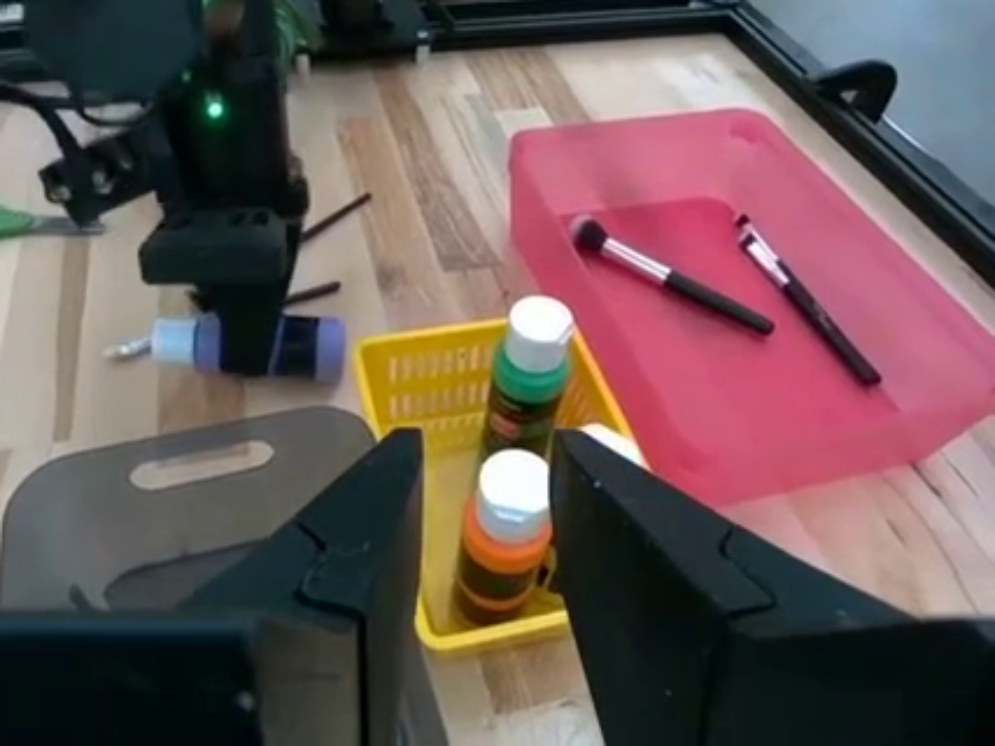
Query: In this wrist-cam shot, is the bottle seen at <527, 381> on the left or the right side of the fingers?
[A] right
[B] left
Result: A
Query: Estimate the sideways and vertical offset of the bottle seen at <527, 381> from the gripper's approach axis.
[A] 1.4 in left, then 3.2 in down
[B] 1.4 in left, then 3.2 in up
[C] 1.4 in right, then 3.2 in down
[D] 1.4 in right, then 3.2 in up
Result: C
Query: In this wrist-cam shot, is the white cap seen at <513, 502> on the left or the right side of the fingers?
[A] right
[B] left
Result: A
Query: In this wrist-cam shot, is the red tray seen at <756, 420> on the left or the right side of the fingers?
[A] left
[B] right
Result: B
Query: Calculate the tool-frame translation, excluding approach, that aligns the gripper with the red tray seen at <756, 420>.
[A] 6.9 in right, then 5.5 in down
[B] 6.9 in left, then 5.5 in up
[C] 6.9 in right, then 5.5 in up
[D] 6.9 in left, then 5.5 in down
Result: A
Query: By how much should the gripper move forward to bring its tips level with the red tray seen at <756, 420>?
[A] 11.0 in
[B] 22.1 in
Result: A
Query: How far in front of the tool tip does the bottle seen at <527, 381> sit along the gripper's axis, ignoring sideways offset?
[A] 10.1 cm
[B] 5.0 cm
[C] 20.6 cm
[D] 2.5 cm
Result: C
